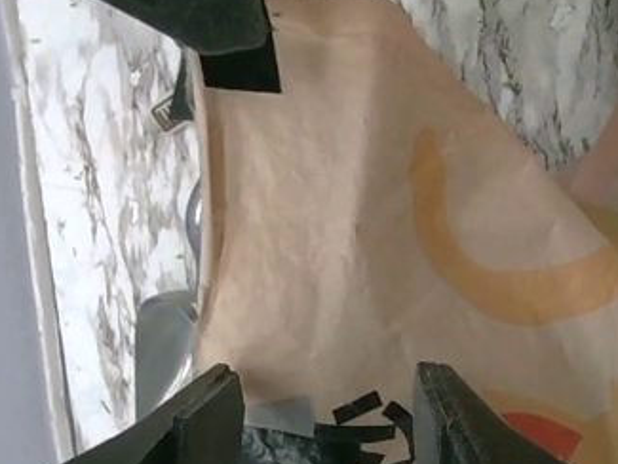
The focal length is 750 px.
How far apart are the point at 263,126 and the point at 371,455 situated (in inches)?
2.86

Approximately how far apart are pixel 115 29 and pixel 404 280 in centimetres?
37.4

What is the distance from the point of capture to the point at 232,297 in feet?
0.52

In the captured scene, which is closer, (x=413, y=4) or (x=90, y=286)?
(x=413, y=4)

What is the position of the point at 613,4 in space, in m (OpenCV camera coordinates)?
(0.107, -0.079, 0.259)

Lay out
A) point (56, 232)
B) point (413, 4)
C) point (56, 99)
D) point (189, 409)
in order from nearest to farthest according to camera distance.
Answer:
point (189, 409) → point (413, 4) → point (56, 99) → point (56, 232)

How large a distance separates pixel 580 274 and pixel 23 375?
0.58m

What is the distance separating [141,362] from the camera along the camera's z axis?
46.6 centimetres

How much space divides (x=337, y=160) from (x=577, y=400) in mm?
80

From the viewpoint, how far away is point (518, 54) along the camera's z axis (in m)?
0.29

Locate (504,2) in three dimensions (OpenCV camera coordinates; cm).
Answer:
(7.6, -8.8, 28.9)

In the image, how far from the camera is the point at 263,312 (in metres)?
0.16

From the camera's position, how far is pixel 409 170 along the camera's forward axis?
16.1cm

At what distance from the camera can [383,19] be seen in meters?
0.16

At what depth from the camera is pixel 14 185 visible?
0.62 meters

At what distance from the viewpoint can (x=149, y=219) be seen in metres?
0.49

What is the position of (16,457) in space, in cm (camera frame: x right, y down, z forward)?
(-25.4, 19.6, 65.0)

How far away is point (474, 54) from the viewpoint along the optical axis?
11.87 inches

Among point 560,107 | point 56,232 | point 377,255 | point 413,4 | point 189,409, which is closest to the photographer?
point 189,409

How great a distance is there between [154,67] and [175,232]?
0.10 m

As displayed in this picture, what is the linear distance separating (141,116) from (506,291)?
13.86 inches

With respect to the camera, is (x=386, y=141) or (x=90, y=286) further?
(x=90, y=286)

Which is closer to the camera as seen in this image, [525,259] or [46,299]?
[525,259]
